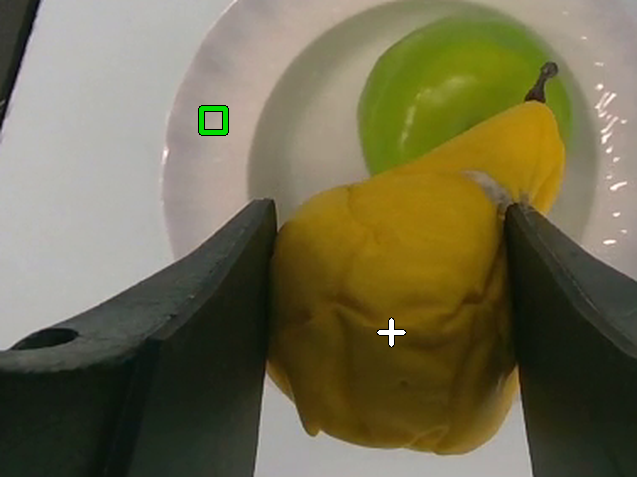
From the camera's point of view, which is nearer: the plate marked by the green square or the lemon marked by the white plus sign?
The plate marked by the green square and the lemon marked by the white plus sign differ in depth, and the closer of them is the lemon.
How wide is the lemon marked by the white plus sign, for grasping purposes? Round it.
The width of the lemon marked by the white plus sign is 5 cm.
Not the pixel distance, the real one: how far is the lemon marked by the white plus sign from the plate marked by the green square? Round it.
The estimated distance from the plate marked by the green square to the lemon marked by the white plus sign is 15 cm.
